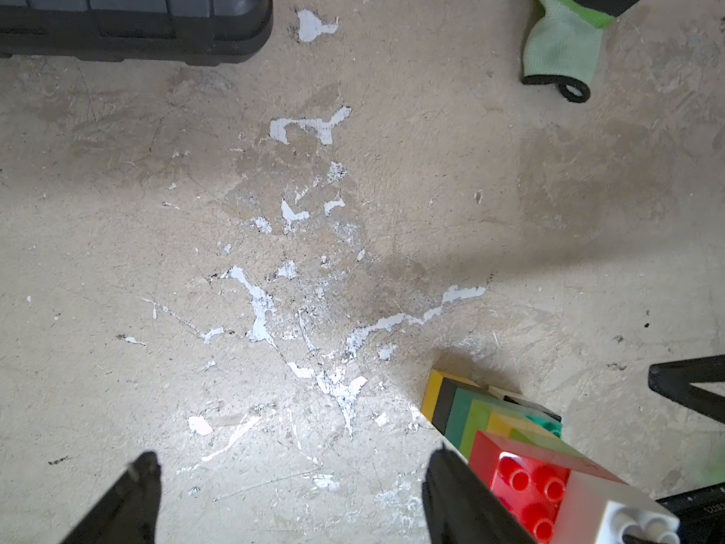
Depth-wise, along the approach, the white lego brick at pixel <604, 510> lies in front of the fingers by 3.0 cm.
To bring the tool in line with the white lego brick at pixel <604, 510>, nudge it right.
